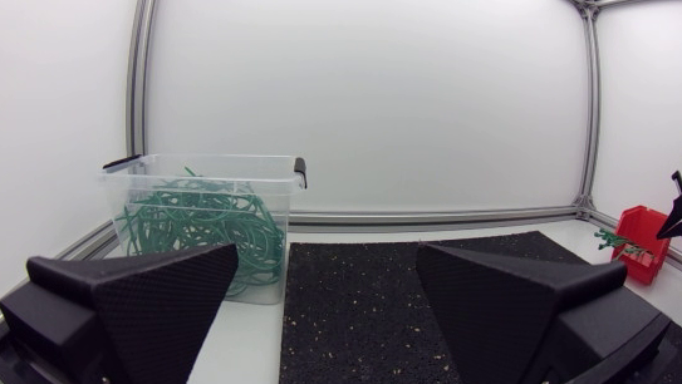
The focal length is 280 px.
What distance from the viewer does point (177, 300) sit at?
6.4 centimetres

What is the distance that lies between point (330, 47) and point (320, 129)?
0.610ft

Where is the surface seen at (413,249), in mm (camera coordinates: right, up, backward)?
(138, -108, -519)

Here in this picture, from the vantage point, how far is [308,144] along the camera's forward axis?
61.1 cm

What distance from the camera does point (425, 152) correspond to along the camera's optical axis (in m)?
0.648

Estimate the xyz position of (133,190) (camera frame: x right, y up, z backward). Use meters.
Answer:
(-0.251, -0.002, -0.281)

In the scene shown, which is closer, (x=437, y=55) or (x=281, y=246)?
(x=281, y=246)

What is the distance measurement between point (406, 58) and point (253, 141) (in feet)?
1.289

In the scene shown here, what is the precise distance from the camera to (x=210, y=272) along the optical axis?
83mm

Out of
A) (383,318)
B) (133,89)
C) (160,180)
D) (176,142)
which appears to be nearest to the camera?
(160,180)

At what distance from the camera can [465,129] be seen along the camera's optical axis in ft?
2.120

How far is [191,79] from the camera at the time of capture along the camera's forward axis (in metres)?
0.537

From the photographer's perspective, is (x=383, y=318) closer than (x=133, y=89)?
Yes

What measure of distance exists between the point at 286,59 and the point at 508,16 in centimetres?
61.9

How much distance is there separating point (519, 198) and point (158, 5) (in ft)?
3.595

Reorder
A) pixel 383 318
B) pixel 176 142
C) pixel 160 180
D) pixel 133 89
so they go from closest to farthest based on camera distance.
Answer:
pixel 160 180 < pixel 383 318 < pixel 133 89 < pixel 176 142

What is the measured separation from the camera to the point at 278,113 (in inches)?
23.02

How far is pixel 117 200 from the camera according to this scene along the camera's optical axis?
285 mm

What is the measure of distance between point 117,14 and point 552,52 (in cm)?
115.1

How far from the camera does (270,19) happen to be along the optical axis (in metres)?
0.526

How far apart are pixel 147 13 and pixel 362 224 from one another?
69.9cm

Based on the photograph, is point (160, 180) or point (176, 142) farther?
point (176, 142)

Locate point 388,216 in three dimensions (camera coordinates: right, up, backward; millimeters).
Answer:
(108, -56, -636)
